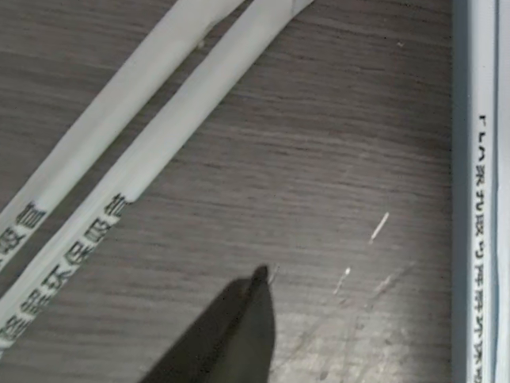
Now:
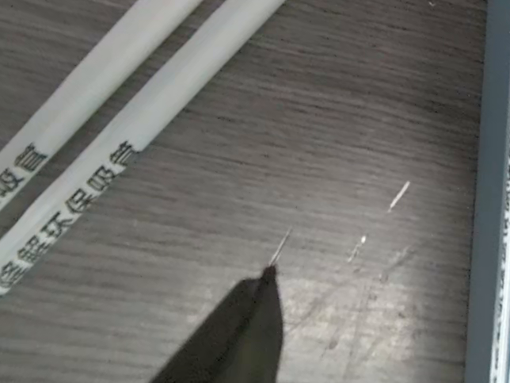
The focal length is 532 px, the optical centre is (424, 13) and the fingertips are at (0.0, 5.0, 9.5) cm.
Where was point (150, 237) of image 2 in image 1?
[145, 283]
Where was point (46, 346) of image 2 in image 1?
out of view
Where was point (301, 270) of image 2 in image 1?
[289, 305]
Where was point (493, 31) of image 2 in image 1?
[459, 65]
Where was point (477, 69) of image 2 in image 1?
[446, 102]
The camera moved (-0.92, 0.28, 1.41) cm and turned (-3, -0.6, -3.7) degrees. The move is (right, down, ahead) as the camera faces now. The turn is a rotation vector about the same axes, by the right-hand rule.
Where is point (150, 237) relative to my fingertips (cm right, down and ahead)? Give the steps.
Match in image 1: (145, 283)
Lens distortion: small
Corrected for the turn = (145, 283) rotated by (3, 0.6, 3.7) degrees = (143, 230)
Disparity in x = 143 - 150 = -7 px, too small to triangulate
Depth by eye ≈ 15.0 cm
Right of the camera ≈ -7.8 cm
Down from the camera ≈ 5.9 cm
Offset = (right, down, depth) - fingertips = (-7.8, 5.9, 15.0) - (0.0, 5.0, 9.5) = (-7.8, 0.9, 5.5) cm
Is that point where the fingertips would close? no
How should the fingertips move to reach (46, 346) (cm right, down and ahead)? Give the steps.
Match in image 1: out of view, so can't triangulate
Depth by eye ≈ 14.3 cm
Right of the camera ≈ -10.2 cm
Down from the camera ≈ 8.4 cm
Offset = (right, down, depth) - fingertips = (-10.2, 8.4, 14.3) - (0.0, 5.0, 9.5) = (-10.2, 3.4, 4.8) cm
Is that point where the fingertips would close? no
